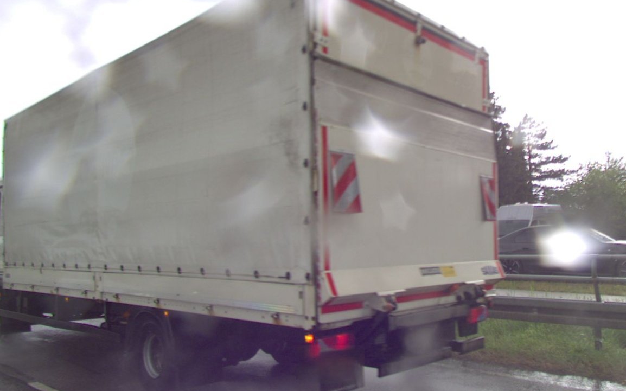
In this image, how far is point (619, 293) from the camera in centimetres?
378

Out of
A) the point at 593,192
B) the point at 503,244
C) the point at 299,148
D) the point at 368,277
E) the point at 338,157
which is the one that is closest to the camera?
the point at 593,192

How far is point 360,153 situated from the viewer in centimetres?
346

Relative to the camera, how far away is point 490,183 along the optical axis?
2.75m

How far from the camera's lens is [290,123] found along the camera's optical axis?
3971 millimetres

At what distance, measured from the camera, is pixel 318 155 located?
3717mm

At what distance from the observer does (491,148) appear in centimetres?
281

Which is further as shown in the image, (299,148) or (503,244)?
(299,148)

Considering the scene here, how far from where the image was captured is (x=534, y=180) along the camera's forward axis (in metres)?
2.86

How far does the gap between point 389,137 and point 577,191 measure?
117cm

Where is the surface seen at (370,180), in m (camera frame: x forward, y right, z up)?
(3.39, 0.36, 0.09)

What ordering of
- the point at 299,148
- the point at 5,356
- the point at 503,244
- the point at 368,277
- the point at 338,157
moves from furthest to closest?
the point at 5,356 → the point at 299,148 → the point at 338,157 → the point at 368,277 → the point at 503,244

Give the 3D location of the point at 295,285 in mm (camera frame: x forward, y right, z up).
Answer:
(3829, -119, -620)

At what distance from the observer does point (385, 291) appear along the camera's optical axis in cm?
322

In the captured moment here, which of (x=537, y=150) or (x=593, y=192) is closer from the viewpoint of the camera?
(x=593, y=192)

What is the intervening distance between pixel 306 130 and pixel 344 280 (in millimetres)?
1043

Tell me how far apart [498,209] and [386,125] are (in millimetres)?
902

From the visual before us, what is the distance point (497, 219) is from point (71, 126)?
18.8 ft

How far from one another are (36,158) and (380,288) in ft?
20.0

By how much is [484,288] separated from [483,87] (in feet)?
3.35

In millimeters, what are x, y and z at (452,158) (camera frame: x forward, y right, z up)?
(2922, 768, 202)

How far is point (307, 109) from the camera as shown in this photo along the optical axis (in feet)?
12.7

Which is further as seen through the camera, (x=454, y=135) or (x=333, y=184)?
(x=333, y=184)
